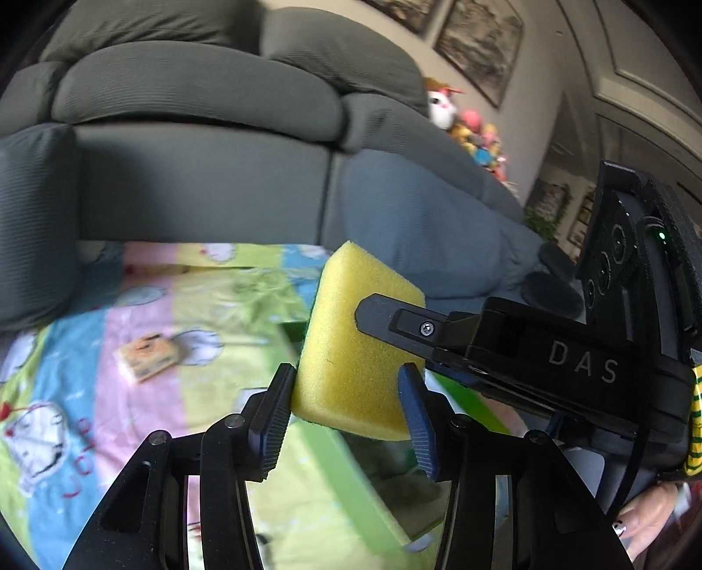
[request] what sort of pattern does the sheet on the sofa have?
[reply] coloured stripes with cartoon characters
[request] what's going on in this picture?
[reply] a black gripper is in front of a yellow sponge that's held by another black device marked das, with a colourful sheet and a big grey sofa behind.
[request] Along the viewing direction, how far away is the colourful cartoon-print sheet seen at (145, 360)?
[reply] 0.251 m, roughly.
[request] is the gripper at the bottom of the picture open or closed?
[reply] open, with its jaws apart
